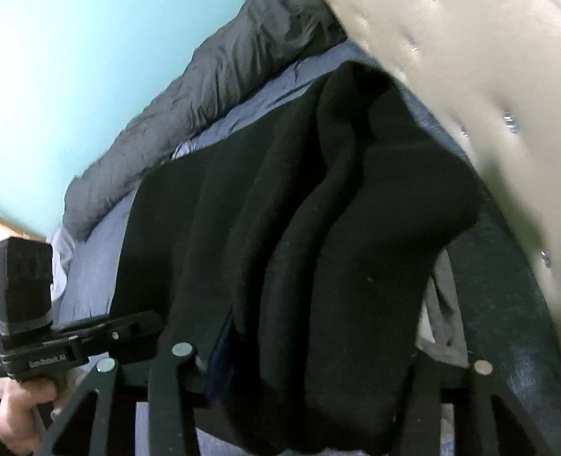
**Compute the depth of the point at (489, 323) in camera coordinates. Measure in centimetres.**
19.5

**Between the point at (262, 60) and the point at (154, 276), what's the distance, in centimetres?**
76.1

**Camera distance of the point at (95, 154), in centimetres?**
121.9

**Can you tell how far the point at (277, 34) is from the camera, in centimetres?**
61.2

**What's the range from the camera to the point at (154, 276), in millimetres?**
178

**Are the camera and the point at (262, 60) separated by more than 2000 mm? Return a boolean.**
False

